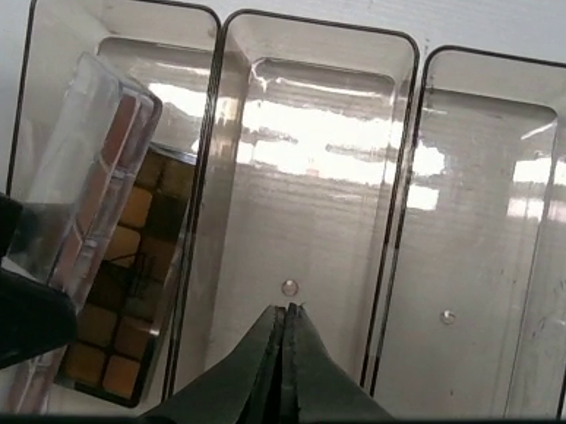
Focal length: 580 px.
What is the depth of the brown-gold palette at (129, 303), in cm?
29.3
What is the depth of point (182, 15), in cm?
23.5
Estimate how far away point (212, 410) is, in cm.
8.1
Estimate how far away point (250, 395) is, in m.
0.09
